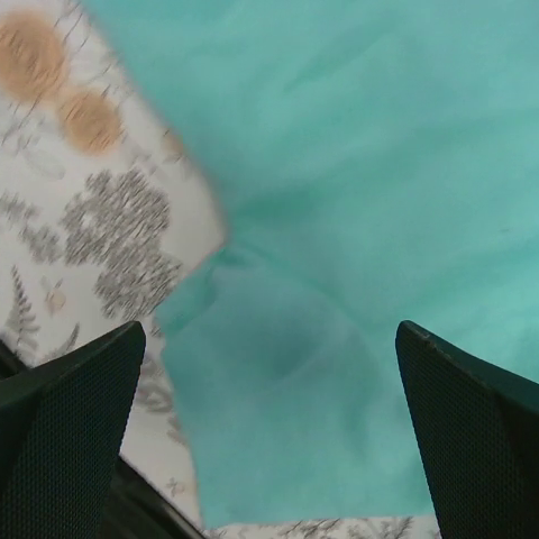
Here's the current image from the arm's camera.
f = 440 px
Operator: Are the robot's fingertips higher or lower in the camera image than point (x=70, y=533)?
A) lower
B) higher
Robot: B
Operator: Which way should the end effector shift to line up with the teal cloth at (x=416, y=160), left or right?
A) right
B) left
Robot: A
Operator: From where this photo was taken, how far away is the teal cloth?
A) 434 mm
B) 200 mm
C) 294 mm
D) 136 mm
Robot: B
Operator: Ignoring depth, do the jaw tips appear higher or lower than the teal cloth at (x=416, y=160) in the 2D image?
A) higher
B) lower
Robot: B
